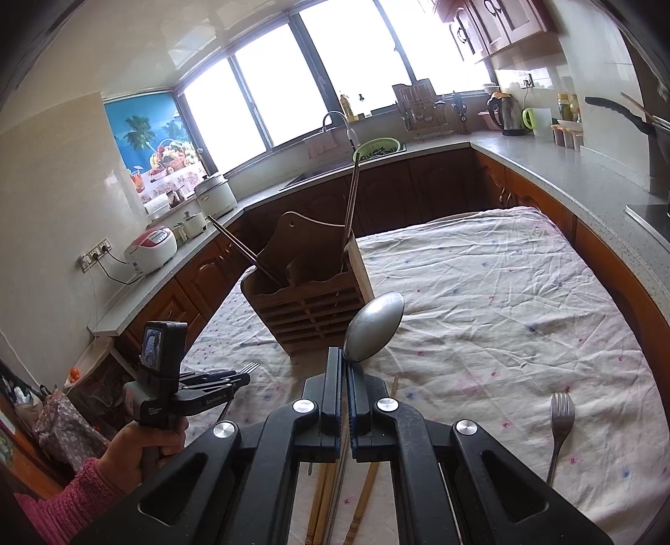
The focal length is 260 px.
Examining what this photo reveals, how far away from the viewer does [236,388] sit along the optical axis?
12.67 inches

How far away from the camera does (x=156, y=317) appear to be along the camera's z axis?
927 millimetres

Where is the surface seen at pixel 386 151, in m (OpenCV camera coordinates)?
(0.281, -0.823, 1.396)

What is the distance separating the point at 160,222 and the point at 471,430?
78.93 inches

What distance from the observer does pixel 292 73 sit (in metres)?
1.551

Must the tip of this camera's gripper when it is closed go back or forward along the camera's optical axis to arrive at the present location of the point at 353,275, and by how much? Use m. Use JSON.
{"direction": "forward", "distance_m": 0.153}

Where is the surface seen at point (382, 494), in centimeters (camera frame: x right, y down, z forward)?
(3.9, 19.0, 17.9)

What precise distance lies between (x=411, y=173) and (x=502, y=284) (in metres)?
1.086

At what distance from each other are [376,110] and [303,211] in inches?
38.79

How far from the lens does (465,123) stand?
4.115ft

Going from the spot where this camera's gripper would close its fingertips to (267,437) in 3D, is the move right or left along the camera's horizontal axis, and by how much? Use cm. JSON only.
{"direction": "left", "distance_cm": 2.2}

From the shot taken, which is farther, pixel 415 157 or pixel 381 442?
pixel 415 157

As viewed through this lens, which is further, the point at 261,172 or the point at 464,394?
the point at 261,172

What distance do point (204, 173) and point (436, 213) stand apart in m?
2.133

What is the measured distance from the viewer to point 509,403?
7.87 inches

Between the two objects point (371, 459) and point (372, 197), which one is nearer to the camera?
point (371, 459)

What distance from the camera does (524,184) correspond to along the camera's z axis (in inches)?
23.19

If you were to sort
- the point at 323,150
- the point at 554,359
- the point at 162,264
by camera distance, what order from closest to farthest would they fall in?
1. the point at 554,359
2. the point at 162,264
3. the point at 323,150

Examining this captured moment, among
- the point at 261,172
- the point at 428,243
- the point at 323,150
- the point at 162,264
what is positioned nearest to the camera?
the point at 428,243

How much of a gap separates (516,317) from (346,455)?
0.861 feet

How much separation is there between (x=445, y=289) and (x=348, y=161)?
1.473m

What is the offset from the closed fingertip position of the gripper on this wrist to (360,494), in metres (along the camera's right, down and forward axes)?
(0.018, 0.157, 0.055)

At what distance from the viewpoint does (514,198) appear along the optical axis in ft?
2.339

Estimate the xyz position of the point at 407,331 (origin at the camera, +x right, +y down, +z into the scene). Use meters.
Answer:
(0.090, 0.059, 0.337)

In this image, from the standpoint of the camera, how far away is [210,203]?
5.254 feet

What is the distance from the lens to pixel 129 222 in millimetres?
1237

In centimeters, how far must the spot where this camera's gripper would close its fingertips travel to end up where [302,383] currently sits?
22.4
